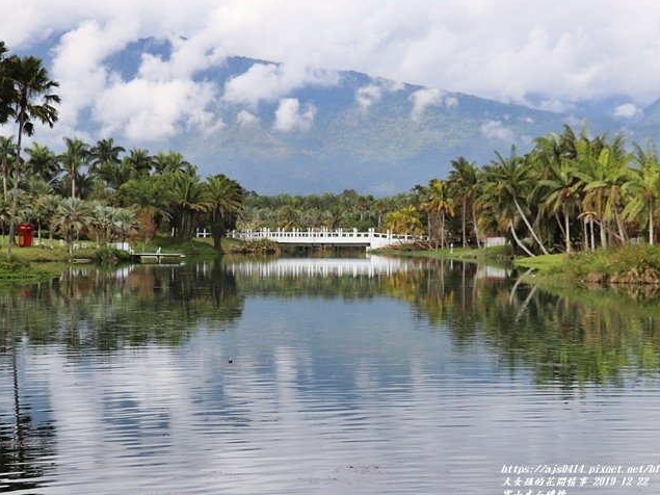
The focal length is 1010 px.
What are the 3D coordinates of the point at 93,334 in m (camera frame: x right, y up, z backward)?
(-7.06, -2.59, -30.25)

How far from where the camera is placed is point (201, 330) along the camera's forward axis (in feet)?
105

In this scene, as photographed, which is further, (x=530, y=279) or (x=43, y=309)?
(x=530, y=279)

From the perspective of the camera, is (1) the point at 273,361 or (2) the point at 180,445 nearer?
(2) the point at 180,445

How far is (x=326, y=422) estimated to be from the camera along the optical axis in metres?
17.1

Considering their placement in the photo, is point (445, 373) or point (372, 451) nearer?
point (372, 451)

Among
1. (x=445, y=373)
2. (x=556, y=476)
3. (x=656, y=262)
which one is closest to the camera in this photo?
(x=556, y=476)

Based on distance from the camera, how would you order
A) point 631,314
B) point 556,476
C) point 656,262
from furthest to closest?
point 656,262 > point 631,314 > point 556,476

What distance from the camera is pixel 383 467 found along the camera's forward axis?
14.0 metres

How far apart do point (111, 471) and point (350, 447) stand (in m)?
3.53

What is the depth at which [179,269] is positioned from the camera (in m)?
78.6

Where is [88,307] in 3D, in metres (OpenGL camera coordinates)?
(-9.46, -2.34, -39.82)

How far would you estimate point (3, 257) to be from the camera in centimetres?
6005

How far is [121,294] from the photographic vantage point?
47578 millimetres

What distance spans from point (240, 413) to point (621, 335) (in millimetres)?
15609

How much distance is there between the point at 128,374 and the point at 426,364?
695 centimetres

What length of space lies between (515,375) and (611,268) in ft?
113

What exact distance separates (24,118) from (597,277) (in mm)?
35948

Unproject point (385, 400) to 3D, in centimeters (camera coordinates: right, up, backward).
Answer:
(104, -290, -1910)

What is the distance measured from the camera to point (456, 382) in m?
21.2

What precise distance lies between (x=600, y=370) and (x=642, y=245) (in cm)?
3636

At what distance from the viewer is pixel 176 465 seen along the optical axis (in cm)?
1423

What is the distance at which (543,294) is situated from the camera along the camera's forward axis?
47772 mm
